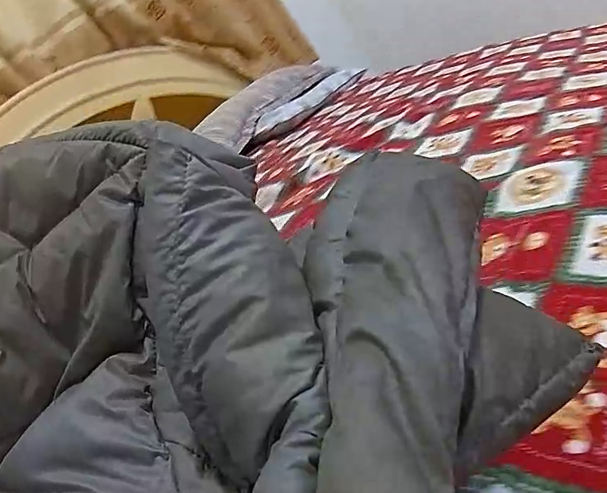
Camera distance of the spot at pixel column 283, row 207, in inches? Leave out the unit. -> 29.0
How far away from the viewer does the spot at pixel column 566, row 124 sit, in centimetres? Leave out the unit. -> 53.6
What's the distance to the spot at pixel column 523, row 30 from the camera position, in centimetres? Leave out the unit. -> 189.4
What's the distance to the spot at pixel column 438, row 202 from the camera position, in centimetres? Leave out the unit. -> 14.2
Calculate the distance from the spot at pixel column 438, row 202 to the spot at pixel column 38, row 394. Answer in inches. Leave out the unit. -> 6.0
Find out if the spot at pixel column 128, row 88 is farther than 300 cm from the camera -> no
